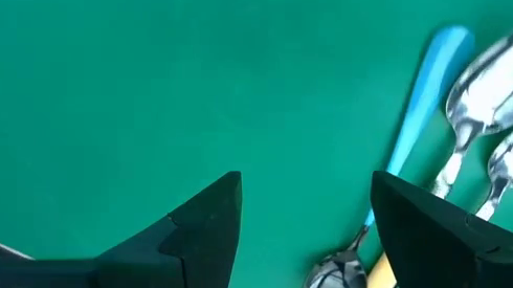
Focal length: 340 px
how far from the spoons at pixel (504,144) are the gripper tips right now
[cm] Tell me briefly.
Answer: Around 11.8cm, I'd say.
